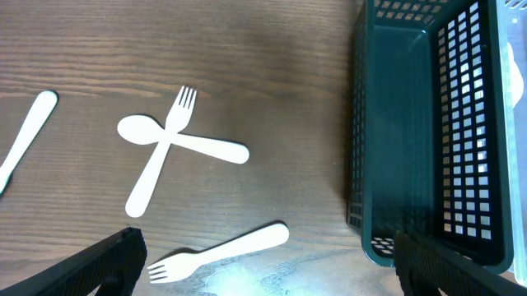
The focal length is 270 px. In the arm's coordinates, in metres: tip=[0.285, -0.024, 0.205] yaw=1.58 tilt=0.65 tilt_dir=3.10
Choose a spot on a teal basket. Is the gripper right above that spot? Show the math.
Teal basket: at (429, 183)
Going straight down, the gripper lands at: (256, 213)
Gap right in the picture ≈ 0.204 m
Gap up in the picture ≈ 0.036 m
Picture right, in the arm's axes = (cos(yaw), sin(yaw)) = (cos(1.58), sin(1.58)) = (-0.009, 1.000)
Picture up, in the arm's axes = (-sin(yaw), cos(yaw)) = (-1.000, -0.009)
Move = gap right × picture right + gap up × picture up = 0.204 × (-0.009, 1.000) + 0.036 × (-1.000, -0.009) = (-0.038, 0.204) m
Goal = tip + move = (0.285, -0.024) + (-0.038, 0.204) = (0.247, 0.180) m
Distance to move = √((-0.038)² + 0.204²) = 0.208 m
Lined up (within 0.02 m)? 0.208 ≥ 0.02, so no
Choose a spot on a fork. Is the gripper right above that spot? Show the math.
Fork: at (174, 268)
Going straight down, the gripper lands at: (256, 213)
Gap right in the picture ≈ -0.089 m
Gap up in the picture ≈ -0.061 m
Picture right, in the arm's axes = (cos(yaw), sin(yaw)) = (cos(1.58), sin(1.58)) = (-0.009, 1.000)
Picture up, in the arm's axes = (-sin(yaw), cos(yaw)) = (-1.000, -0.009)
Move = gap right × picture right + gap up × picture up = -0.089 × (-0.009, 1.000) + (-0.061) × (-1.000, -0.009) = (0.062, -0.088) m
Goal = tip + move = (0.285, -0.024) + (0.062, -0.088) = (0.347, -0.112) m
Distance to move = √(0.062² + (-0.088)²) = 0.108 m
Lined up (within 0.02 m)? 0.108 ≥ 0.02, so no
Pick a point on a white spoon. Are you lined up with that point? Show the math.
White spoon: at (140, 130)
Going straight down, the gripper lands at: (256, 213)
Gap right in the picture ≈ -0.141 m
Gap up in the picture ≈ 0.094 m
Picture right, in the arm's axes = (cos(yaw), sin(yaw)) = (cos(1.58), sin(1.58)) = (-0.009, 1.000)
Picture up, in the arm's axes = (-sin(yaw), cos(yaw)) = (-1.000, -0.009)
Move = gap right × picture right + gap up × picture up = -0.141 × (-0.009, 1.000) + 0.094 × (-1.000, -0.009) = (-0.093, -0.142) m
Goal = tip + move = (0.285, -0.024) + (-0.093, -0.142) = (0.192, -0.166) m
Distance to move = √((-0.093)² + (-0.142)²) = 0.170 m
Lined up (within 0.02 m)? 0.170 ≥ 0.02, so no
